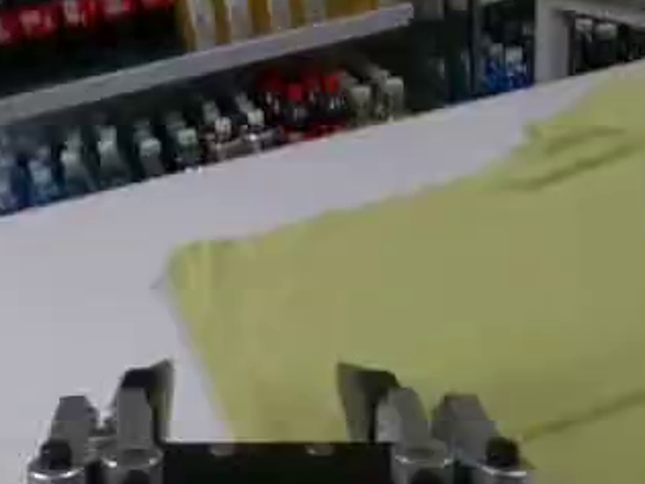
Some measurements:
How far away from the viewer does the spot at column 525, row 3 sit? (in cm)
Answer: I'd estimate 150 cm.
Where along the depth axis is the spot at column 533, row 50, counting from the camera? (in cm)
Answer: Somewhere near 147 cm.
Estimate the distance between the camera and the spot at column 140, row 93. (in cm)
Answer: Somewhere near 142 cm.
